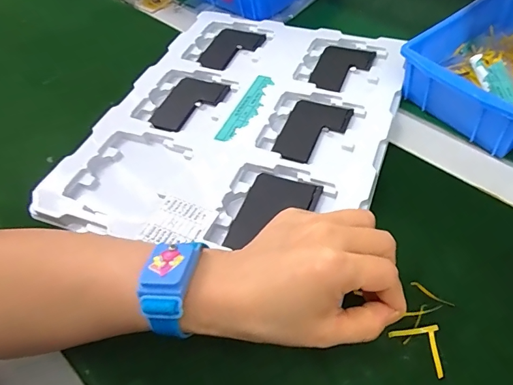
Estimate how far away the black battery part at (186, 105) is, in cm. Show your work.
Opposite edges: (155, 128), (220, 83)
Actual size ≈ 8.5 cm
Apparent size = √((220 - 155)² + (128 - 83)²) = 79 px
Focal length ≈ 400 px
Distance from the camera = focal length × actual size / apparent size = 400 × 8.5 / 79 = 43.0 cm
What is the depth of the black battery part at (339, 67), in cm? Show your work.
Opposite edges: (308, 81), (376, 53)
Actual size ≈ 8.3 cm
Apparent size = √((376 - 308)² + (81 - 53)²) = 74 px
Distance from the camera = focal length × actual size / apparent size = 400 × 8.3 / 74 = 44.9 cm
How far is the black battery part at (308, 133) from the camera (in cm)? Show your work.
Opposite edges: (326, 104), (295, 161)
Actual size ≈ 6.4 cm
Apparent size = √((326 - 295)² + (161 - 104)²) = 65 px
Distance from the camera = focal length × actual size / apparent size = 400 × 6.4 / 65 = 39.4 cm
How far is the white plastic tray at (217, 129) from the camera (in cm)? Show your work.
Opposite edges: (31, 192), (375, 190)
Actual size ≈ 35.2 cm
Apparent size = √((375 - 31)² + (192 - 190)²) = 344 px
Distance from the camera = focal length × actual size / apparent size = 400 × 35.2 / 344 = 40.9 cm
